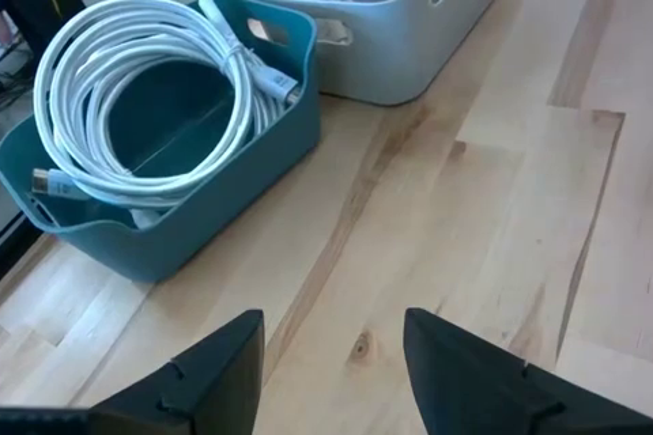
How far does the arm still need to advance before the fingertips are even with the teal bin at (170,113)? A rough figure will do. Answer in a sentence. The along-axis distance from the fingertips to the teal bin at (170,113) works out to 27cm.
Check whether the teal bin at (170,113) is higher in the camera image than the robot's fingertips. Yes.
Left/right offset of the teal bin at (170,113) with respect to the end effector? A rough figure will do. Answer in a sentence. To line the gripper up with the teal bin at (170,113), it needs to move 11cm left.
